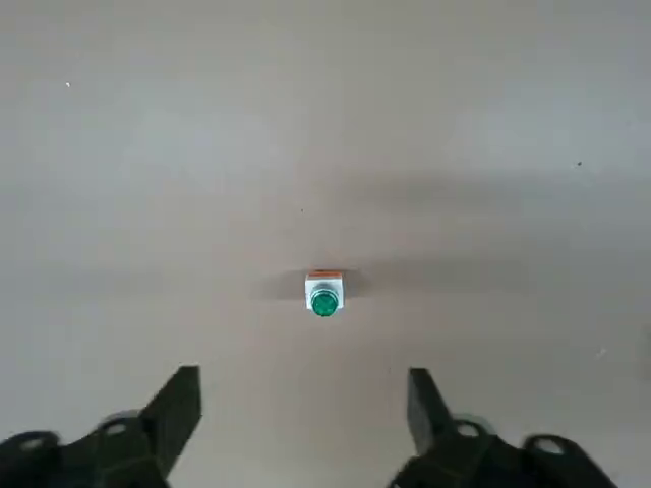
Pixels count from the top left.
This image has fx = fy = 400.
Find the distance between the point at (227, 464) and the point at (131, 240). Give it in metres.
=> About 0.291 meters apart.
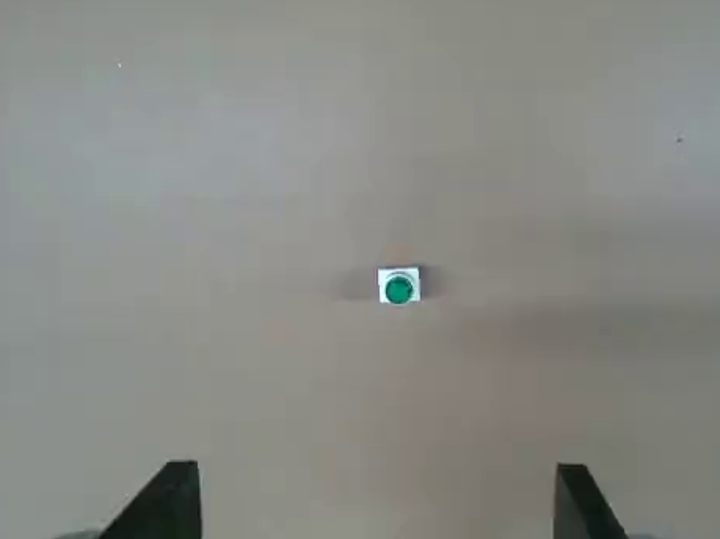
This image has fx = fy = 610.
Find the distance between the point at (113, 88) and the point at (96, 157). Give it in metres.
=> About 0.067 meters apart.
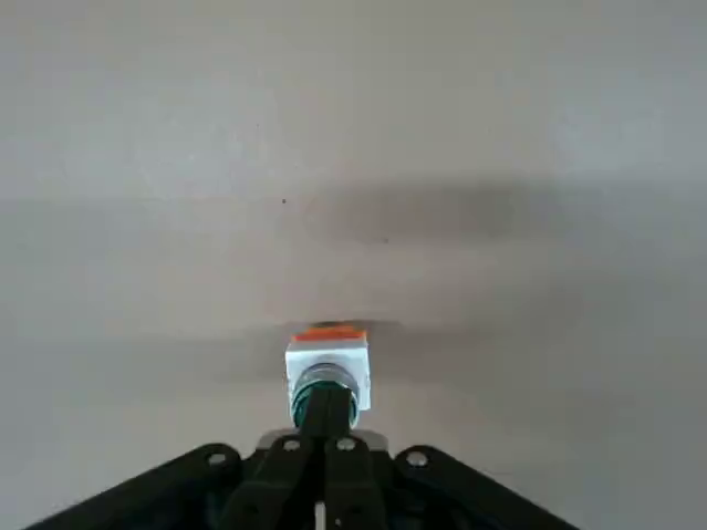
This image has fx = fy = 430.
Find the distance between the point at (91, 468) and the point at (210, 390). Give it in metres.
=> About 0.088 meters apart.
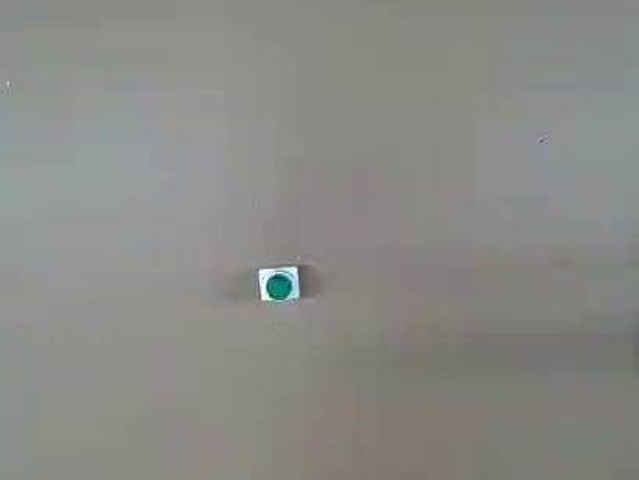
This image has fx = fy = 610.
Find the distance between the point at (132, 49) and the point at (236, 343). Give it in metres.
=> About 0.310 meters apart.
